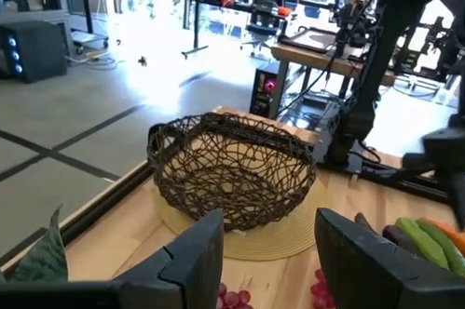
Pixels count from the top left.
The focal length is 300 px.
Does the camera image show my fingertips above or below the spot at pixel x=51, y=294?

above

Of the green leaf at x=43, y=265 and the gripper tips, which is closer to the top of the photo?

the gripper tips

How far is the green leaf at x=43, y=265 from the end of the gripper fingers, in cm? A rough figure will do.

21

